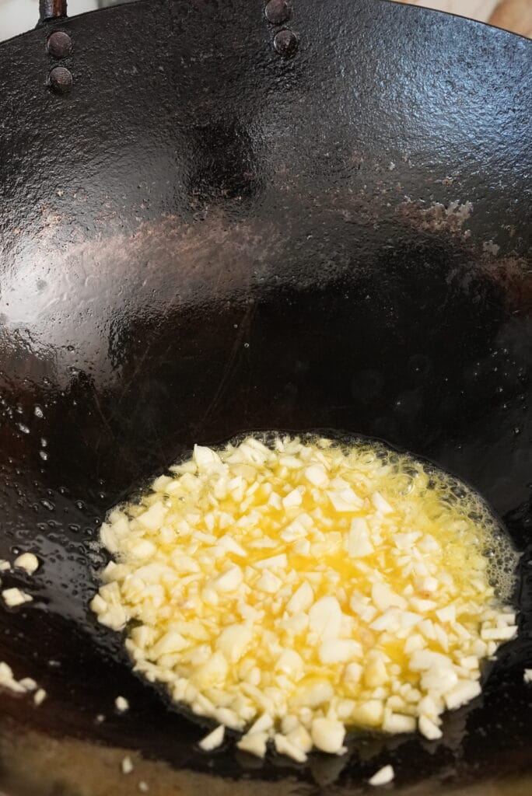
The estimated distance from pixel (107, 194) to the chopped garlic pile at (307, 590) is 0.189 metres.
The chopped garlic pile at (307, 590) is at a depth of 0.443 metres.
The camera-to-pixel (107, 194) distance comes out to 0.524 metres.
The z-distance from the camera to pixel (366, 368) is 0.534 metres.
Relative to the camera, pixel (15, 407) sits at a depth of 0.487 metres.
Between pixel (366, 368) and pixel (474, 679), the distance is 0.155 metres.
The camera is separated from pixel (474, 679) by 0.425 metres.
